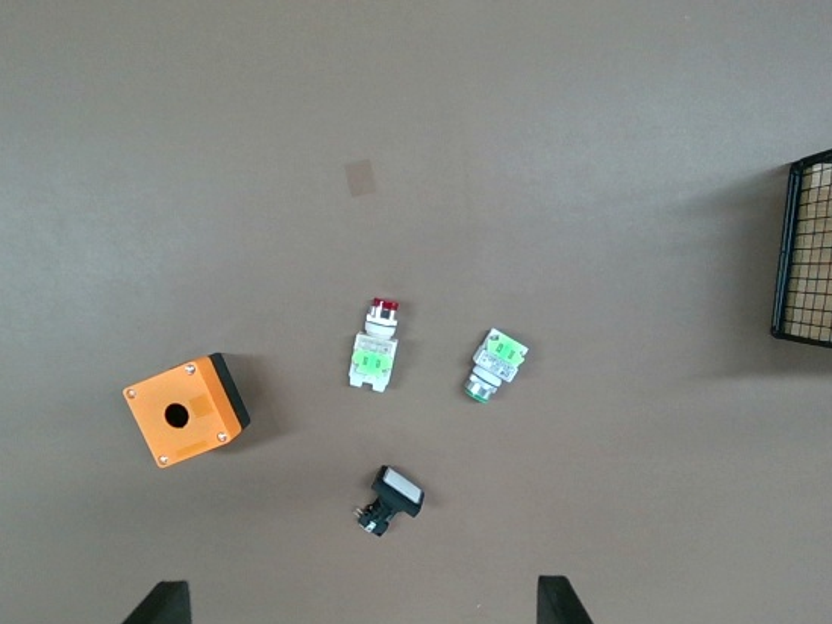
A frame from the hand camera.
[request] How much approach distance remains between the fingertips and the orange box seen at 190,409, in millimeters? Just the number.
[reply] 338
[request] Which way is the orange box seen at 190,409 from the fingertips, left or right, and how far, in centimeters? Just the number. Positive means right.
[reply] -17.4
